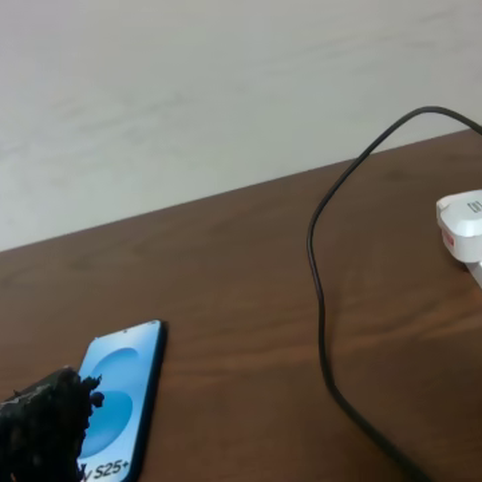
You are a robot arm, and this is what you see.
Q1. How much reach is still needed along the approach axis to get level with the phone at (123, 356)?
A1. The gripper's remaining advance to be level with the phone at (123, 356) is 0.227 m.

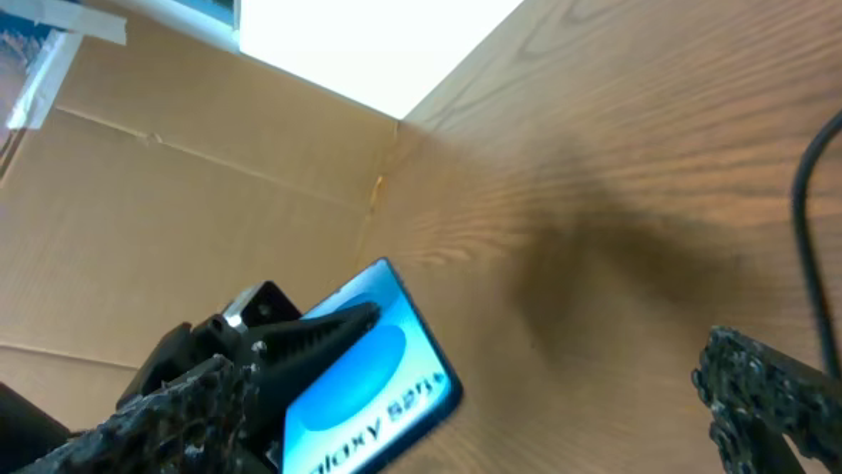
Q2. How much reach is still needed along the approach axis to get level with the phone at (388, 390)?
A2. The gripper's remaining advance to be level with the phone at (388, 390) is 0.062 m.

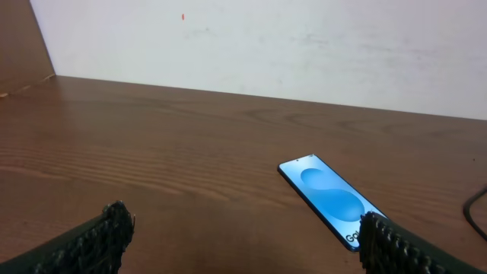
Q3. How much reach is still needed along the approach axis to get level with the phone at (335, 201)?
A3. The gripper's remaining advance to be level with the phone at (335, 201) is 0.182 m.

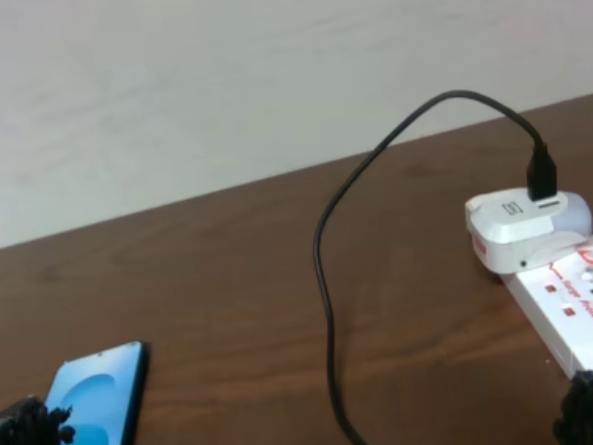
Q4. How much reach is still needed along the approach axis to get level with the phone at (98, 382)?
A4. The gripper's remaining advance to be level with the phone at (98, 382) is 0.229 m.

